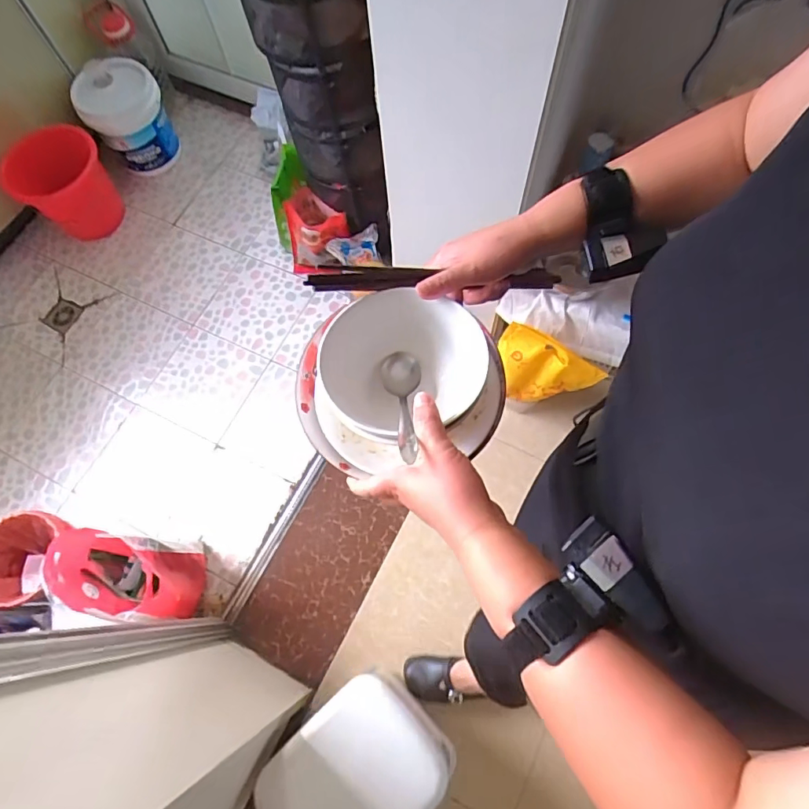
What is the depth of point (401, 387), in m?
0.41
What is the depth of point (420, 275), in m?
0.46
